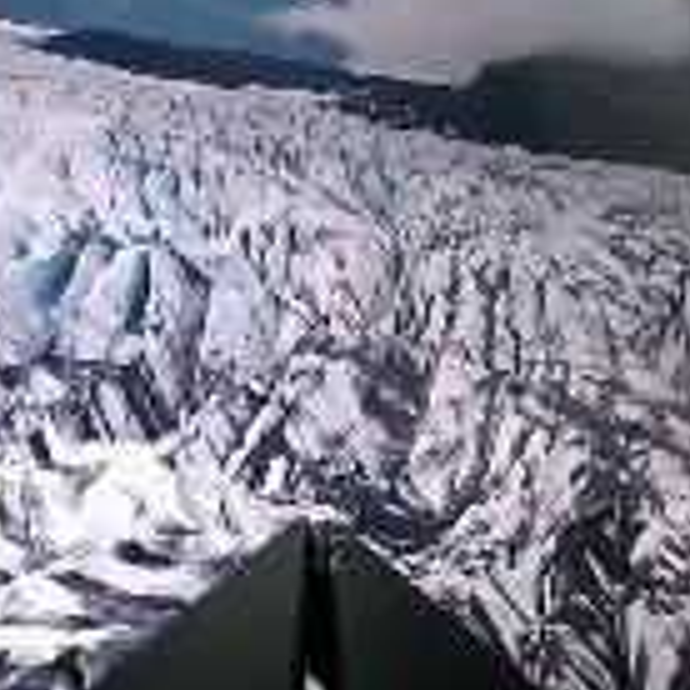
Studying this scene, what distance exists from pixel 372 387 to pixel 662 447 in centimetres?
24.6

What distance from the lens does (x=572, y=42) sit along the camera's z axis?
0.97 metres

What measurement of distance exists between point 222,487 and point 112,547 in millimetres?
73

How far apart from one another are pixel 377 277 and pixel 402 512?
0.15 m

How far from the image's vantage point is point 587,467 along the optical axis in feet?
2.60

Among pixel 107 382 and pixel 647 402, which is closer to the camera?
pixel 107 382

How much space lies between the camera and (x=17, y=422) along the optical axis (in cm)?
57.8

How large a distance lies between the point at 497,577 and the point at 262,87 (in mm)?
337

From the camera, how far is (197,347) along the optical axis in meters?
0.66

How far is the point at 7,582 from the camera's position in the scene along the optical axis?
0.54 m

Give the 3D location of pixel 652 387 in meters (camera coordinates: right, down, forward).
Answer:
(0.218, 0.030, 0.862)

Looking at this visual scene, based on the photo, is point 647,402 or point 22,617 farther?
point 647,402

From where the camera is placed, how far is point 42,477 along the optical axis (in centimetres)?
57.4

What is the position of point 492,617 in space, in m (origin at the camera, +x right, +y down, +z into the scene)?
(0.086, 0.159, 0.701)

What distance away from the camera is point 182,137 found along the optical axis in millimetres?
710

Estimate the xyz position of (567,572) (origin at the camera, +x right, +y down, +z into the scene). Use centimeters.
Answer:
(13.8, 14.1, 74.8)

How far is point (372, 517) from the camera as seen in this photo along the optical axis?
0.68 metres

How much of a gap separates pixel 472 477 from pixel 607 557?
113 mm

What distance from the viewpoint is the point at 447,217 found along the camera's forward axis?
0.81m

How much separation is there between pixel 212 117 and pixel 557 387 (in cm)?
28.8
